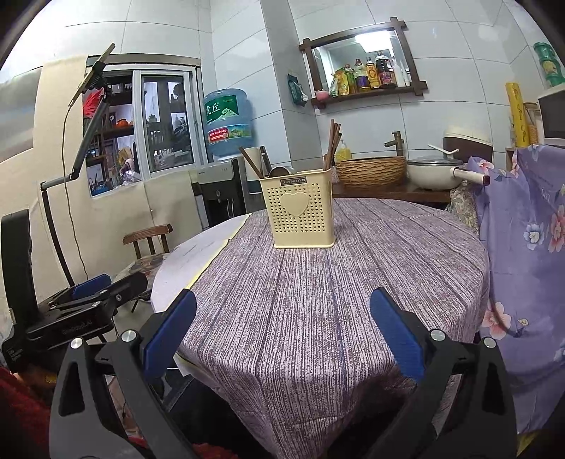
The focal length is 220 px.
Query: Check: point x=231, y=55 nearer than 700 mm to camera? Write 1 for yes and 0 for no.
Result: 0
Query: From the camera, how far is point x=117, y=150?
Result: approx. 933 mm
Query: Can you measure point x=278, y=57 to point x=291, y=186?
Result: approx. 1099 mm
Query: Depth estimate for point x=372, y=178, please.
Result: approx. 906 mm
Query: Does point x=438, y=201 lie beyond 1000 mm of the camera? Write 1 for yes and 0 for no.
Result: 0
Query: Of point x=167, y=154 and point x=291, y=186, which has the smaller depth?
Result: point x=291, y=186
